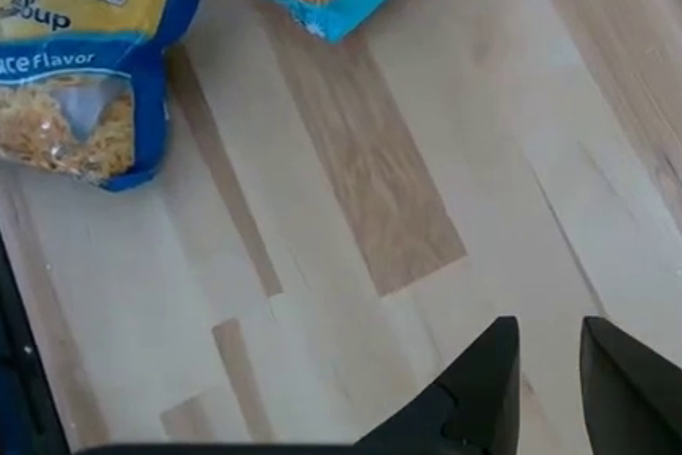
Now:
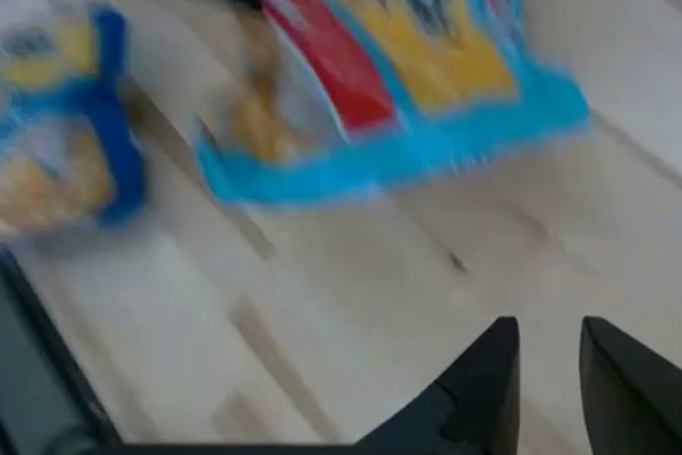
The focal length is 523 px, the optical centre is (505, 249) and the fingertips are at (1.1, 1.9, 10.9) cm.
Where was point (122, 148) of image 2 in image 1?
[151, 121]
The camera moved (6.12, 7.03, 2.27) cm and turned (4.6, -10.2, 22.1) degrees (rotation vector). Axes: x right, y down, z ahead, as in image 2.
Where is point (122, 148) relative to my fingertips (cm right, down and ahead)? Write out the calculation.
In image 1: (151, 121)
Lens distortion: small
Without the rotation = (151, 121) rotated by (-4.6, 10.2, -22.1) degrees = (262, 285)
Disparity in x = 262 - 122 = 140 px
Pixels from centre = 262 - 505 = -243 px
Depth = (focal length * move right - pixels from centre * move ahead) / disparity = (523 * 6.12 - (-243) * 2.27) / 140 = (3200.76 - (-551.61)) / 140 = 3752.37 / 140 = 26.8 cm
Right of the camera ~ -19.9 cm
Down from the camera ~ -5.3 cm
Offset = (right, down, depth) - fingertips = (-19.9, -5.3, 26.8) - (1.1, 1.9, 10.9) = (-21.0, -7.2, 15.9) cm
Between the fingers? no
